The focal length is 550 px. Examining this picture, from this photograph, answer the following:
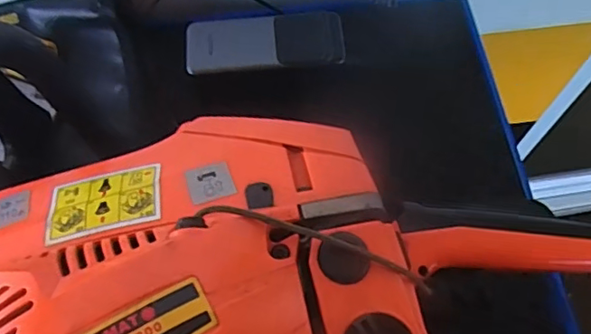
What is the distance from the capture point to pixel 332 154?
0.306 metres

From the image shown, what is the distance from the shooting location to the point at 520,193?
452mm

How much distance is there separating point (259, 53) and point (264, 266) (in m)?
0.235

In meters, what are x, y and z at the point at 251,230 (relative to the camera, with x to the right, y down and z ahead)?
(-0.021, 0.030, 0.259)

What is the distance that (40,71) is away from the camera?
1.095 ft

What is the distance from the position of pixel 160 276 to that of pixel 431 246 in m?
0.163

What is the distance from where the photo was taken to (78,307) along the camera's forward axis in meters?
0.222

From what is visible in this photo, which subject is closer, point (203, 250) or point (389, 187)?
point (203, 250)

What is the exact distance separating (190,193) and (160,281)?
65mm

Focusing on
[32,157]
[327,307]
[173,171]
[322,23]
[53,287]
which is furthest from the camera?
[322,23]

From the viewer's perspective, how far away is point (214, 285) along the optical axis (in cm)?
23.3

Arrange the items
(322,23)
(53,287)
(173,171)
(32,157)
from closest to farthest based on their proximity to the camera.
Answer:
(53,287), (173,171), (32,157), (322,23)

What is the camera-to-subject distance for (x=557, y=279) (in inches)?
15.93

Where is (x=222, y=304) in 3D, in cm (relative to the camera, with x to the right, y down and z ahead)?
(-3.1, 5.8, 23.0)

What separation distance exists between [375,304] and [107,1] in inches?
13.75

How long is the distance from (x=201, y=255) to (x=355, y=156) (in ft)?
0.365

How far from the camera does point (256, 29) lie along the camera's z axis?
45.3 cm

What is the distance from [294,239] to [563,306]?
0.246 metres

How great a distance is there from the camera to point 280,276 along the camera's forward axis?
25.2cm

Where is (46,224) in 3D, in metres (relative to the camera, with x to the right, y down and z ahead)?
(-0.128, 0.030, 0.280)

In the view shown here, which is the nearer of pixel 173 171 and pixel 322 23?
pixel 173 171

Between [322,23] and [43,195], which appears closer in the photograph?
[43,195]

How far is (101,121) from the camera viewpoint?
0.457 meters
